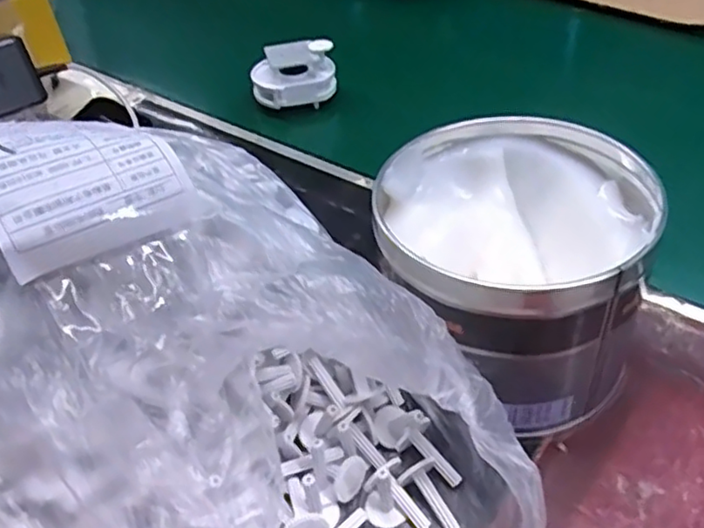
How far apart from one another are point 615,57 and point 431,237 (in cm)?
48.0

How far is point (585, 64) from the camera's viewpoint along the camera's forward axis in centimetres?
70.7

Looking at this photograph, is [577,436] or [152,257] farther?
[577,436]

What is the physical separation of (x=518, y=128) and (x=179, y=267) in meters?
0.189

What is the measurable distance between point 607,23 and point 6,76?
0.563 metres

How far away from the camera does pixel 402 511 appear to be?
293 millimetres

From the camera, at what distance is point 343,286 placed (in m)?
0.251

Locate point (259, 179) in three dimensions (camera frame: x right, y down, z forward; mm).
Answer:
(-48, -44, 345)

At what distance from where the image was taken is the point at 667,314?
37.1 cm

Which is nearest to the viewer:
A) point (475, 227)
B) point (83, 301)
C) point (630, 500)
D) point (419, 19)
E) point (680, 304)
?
point (83, 301)

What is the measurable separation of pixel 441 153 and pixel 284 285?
0.137 m

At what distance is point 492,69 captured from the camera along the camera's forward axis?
2.701 feet

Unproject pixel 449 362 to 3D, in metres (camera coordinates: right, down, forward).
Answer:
(0.039, 0.039, 0.263)

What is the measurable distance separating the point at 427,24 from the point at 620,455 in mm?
656

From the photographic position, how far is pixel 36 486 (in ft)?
0.851

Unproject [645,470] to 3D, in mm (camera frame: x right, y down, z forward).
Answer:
(133, 94, 299)

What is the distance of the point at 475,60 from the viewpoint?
83.3 centimetres

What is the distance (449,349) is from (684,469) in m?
0.132

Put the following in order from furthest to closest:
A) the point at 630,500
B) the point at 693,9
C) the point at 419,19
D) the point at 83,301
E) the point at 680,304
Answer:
the point at 419,19
the point at 693,9
the point at 680,304
the point at 630,500
the point at 83,301

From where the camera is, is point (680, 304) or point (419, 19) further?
point (419, 19)

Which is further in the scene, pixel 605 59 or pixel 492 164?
pixel 605 59

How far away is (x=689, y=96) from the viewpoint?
67.3 cm

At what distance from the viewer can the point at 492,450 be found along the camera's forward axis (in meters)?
0.253
